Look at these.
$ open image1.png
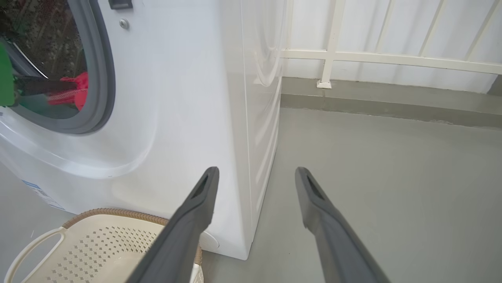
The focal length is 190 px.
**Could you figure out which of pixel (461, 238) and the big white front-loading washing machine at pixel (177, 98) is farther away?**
It's pixel (461, 238).

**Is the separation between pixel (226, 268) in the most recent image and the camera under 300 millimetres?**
no

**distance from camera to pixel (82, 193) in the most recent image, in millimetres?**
The camera is 402 millimetres from pixel (82, 193) in the most recent image.

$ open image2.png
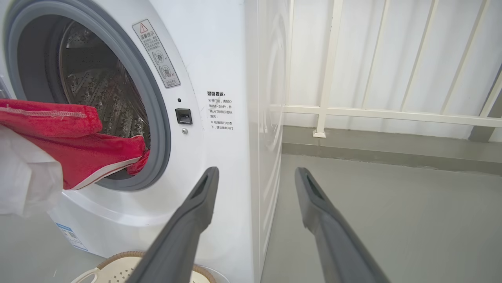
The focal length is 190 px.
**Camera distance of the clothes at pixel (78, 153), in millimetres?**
Depth: 295 millimetres.

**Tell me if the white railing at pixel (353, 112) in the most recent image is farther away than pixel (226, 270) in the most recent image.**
yes

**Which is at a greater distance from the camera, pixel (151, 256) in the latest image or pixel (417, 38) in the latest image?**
Pixel (417, 38) in the latest image is more distant.

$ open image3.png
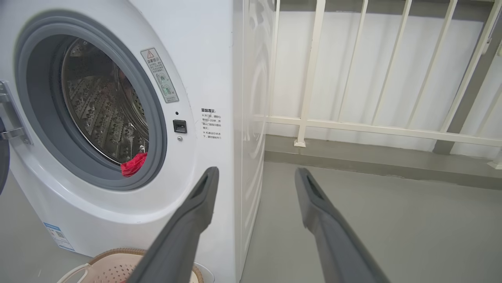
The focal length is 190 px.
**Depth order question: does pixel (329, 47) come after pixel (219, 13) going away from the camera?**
yes

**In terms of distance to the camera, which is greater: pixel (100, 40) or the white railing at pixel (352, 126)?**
I'd go with the white railing at pixel (352, 126).

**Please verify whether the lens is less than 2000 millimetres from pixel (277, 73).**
yes

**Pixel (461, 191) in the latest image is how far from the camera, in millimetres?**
945 millimetres or so.

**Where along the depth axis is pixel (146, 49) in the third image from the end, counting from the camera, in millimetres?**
Roughly 179 millimetres from the viewpoint.

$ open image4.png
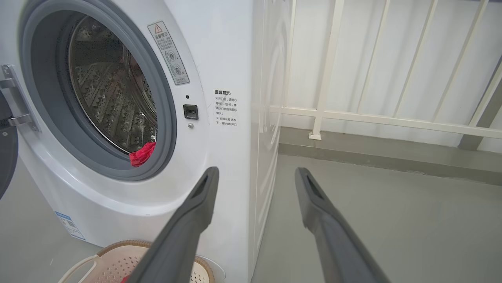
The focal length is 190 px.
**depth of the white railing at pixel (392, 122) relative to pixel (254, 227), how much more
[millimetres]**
My estimate is 650 millimetres.

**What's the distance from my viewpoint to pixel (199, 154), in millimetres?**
About 324 millimetres.

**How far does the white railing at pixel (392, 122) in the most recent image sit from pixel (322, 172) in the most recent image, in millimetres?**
Somewhere around 504 millimetres.

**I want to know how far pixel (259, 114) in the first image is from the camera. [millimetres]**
Depth: 311 millimetres.

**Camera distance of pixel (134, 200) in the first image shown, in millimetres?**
Maybe 354 millimetres.

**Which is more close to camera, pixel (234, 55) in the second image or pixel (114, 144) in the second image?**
Looks like pixel (234, 55) in the second image.

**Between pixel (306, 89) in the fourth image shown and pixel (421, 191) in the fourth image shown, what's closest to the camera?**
That's pixel (421, 191) in the fourth image shown.

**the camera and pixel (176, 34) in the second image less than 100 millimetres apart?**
no

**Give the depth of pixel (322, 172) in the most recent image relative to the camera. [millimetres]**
Roughly 1014 millimetres.

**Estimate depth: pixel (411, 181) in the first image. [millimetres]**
607 millimetres.

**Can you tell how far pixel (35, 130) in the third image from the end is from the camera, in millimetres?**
Close to 258 millimetres.

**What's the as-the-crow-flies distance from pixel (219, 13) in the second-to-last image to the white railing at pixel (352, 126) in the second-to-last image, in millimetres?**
Close to 1140 millimetres.

